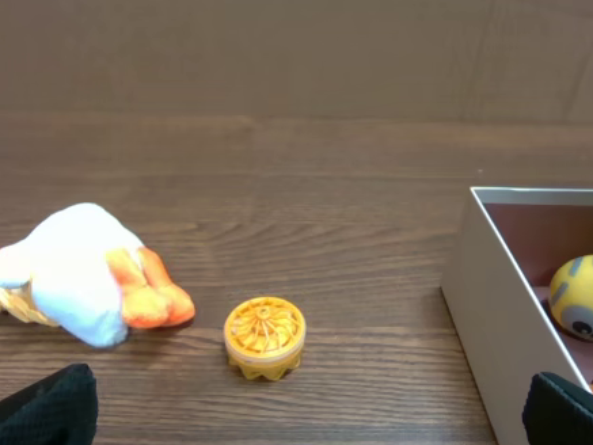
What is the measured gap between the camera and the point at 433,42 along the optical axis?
1.794ft

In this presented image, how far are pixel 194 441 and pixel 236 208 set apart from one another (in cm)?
22.7

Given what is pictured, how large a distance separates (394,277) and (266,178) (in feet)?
0.612

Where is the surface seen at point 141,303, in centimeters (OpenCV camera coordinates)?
(-9.1, 4.8, 26.2)

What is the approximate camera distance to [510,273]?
228mm

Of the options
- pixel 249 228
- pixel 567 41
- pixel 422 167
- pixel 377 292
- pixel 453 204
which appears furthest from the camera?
pixel 567 41

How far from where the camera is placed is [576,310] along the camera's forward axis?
0.276 metres

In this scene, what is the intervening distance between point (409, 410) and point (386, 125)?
0.414 meters

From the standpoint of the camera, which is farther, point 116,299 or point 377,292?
point 377,292

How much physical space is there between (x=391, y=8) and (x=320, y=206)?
274 mm

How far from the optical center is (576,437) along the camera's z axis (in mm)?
75

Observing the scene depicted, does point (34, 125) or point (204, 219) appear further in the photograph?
point (34, 125)

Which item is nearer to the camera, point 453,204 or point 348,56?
point 453,204

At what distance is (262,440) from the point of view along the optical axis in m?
0.242

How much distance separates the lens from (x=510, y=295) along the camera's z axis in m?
0.228

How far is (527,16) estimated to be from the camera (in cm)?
52.6

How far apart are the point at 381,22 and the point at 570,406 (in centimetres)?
53.7

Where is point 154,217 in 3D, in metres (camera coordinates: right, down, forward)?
(-0.130, -0.004, 0.410)

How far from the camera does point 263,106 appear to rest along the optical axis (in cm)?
60.0

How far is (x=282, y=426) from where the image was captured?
0.248 m

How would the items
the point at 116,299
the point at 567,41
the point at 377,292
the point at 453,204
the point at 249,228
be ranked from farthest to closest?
the point at 567,41 > the point at 453,204 > the point at 249,228 > the point at 377,292 > the point at 116,299

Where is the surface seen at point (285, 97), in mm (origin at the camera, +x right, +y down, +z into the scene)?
(-14, -167, 592)

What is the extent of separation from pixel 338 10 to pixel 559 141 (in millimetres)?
330
